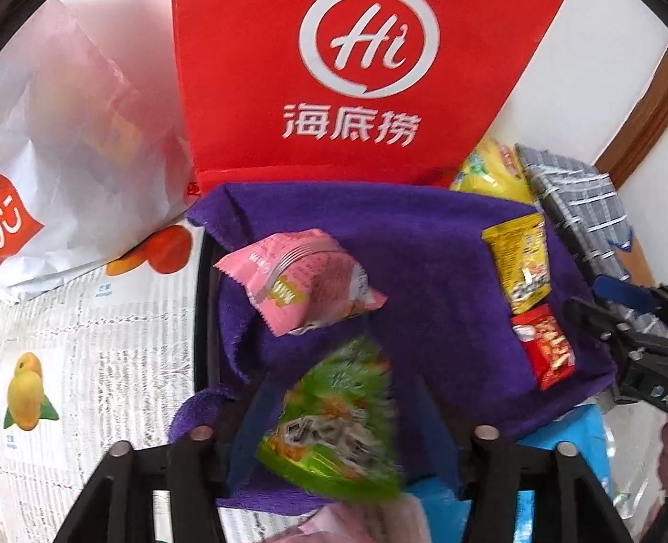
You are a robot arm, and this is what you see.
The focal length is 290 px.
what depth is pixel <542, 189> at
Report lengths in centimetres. Pixel <542, 189> sits about 26.8 centimetres away.
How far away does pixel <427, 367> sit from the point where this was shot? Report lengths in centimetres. It's about 18.4 centimetres away.
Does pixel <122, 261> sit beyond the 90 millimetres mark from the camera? yes
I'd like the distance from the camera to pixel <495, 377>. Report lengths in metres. The depth is 0.185 metres.
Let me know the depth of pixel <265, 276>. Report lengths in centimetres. 14.9 centimetres from the camera.
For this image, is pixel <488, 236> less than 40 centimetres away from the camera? yes
